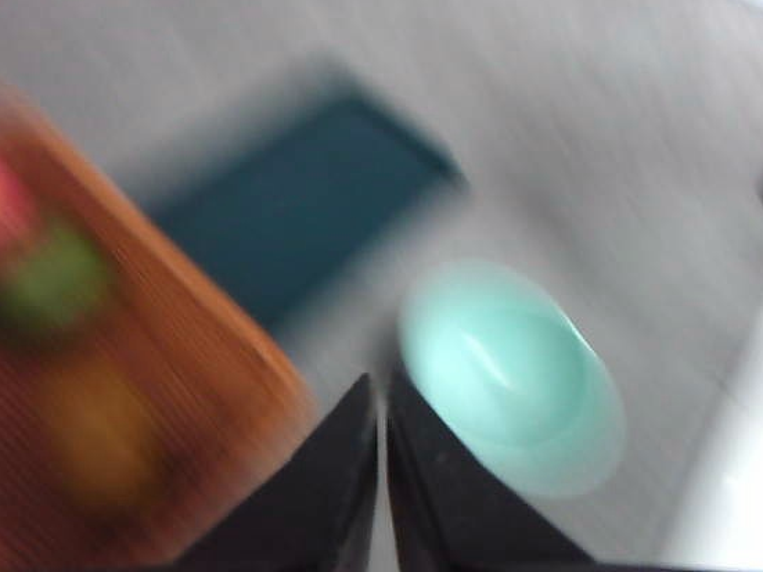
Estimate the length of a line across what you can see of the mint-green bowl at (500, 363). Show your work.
True span ~ 17.7 cm
Opposite edges: (432, 279), (598, 483)
Span in the image = sqrt((598 - 432)**2 + (483 - 279)**2) = 263 px
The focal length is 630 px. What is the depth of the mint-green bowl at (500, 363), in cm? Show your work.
Depth = focal length * true span / span in the image = 630 * 17.7 / 263 = 42.4 cm
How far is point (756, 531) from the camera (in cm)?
40.5
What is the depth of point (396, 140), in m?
0.557
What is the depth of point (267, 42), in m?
0.602
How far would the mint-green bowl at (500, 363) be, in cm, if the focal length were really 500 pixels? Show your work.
Depth = focal length * true span / span in the image = 500 * 17.7 / 263 = 33.7 cm
